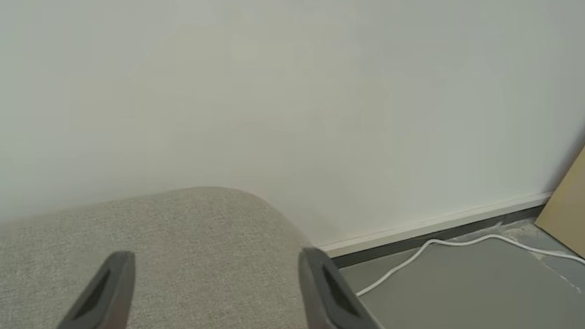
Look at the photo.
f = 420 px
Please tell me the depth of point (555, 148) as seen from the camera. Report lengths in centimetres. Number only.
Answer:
81.5
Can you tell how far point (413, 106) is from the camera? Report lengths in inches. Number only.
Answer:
24.0
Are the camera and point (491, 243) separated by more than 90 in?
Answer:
nope
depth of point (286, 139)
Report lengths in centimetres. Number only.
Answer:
54.2
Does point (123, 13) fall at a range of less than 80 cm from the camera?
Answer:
yep
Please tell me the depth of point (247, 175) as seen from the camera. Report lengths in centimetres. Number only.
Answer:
54.0
